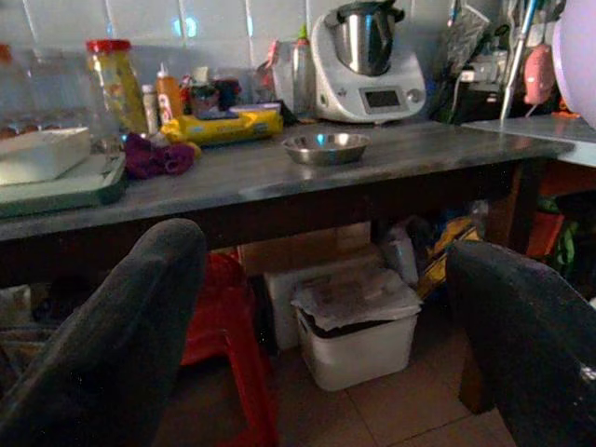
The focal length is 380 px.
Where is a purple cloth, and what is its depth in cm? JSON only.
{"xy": [147, 162], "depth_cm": 61.9}
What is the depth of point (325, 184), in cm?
55.4
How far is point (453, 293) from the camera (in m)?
0.099
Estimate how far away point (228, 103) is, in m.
1.068
